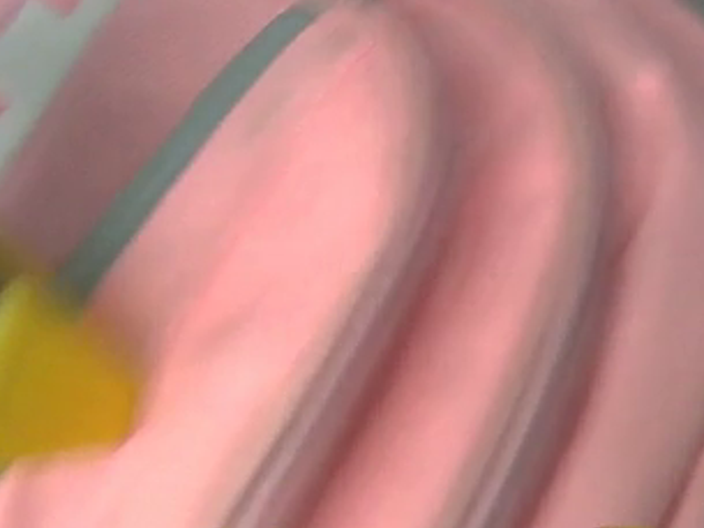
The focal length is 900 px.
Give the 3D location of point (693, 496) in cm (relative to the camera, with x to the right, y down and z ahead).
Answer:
(6.7, 4.6, 17.4)

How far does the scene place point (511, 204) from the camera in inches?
7.27

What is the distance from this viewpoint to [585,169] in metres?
0.183

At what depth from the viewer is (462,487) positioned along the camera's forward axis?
16.7 cm

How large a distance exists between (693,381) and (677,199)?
38 mm

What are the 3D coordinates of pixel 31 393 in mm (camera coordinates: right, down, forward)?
(-55, 22, 161)

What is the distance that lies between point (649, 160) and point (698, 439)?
6.0 centimetres

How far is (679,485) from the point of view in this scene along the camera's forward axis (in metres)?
0.175

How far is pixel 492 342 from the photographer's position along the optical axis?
0.577 feet

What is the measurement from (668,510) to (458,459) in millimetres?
43

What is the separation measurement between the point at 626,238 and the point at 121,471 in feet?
0.367

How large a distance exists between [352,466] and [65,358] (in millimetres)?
57

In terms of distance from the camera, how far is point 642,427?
6.92 inches

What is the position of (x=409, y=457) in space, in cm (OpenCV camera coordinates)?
(1.1, 3.7, 17.3)

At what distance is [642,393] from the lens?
177 mm

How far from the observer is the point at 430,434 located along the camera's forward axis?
173 mm

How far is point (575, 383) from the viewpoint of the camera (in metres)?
0.176

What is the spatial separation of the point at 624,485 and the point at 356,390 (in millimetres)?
55
